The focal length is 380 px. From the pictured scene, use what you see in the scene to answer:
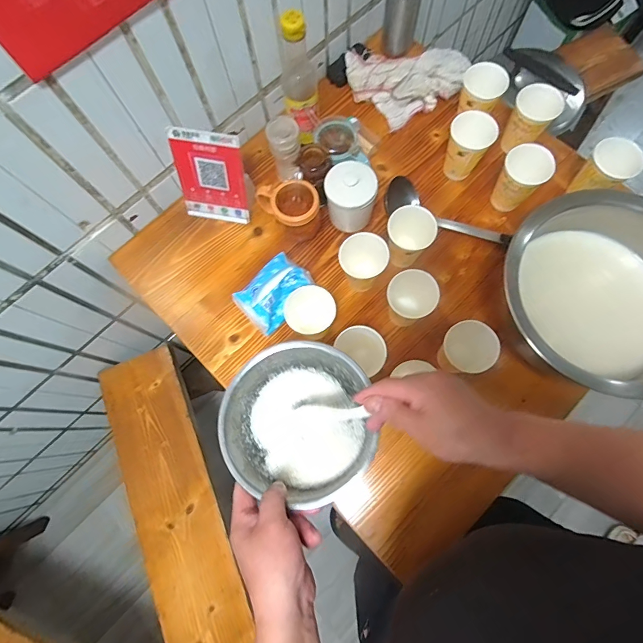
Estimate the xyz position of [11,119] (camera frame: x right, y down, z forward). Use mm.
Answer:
(-384, -251, 474)

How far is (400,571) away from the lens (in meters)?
0.585

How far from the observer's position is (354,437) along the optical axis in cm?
45.8

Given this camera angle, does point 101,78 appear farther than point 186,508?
No

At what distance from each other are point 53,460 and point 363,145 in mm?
1317

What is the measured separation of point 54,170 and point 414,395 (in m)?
0.592

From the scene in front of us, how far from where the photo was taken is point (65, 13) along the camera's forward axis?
43.0 centimetres

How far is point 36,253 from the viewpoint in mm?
630

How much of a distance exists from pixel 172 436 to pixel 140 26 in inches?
31.84

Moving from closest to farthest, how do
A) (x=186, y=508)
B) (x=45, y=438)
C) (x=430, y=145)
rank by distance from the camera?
(x=430, y=145) → (x=186, y=508) → (x=45, y=438)

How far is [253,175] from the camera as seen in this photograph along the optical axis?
2.545ft

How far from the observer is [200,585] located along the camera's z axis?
2.817 feet

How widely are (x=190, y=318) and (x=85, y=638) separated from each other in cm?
109.8

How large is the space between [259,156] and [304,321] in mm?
403

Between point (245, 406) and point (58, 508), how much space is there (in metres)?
1.276

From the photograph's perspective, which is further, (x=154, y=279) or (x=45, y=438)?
(x=45, y=438)

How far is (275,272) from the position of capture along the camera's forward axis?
0.638 m

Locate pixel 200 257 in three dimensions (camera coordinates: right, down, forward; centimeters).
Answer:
(-23.6, -12.4, 74.4)

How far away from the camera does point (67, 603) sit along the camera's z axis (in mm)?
1186

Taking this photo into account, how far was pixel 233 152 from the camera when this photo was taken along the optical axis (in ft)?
2.076

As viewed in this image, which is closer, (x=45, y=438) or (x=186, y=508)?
(x=186, y=508)

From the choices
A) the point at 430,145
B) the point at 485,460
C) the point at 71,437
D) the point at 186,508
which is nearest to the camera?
the point at 485,460

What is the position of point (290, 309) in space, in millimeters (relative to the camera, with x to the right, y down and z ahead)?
(-47, -18, 584)
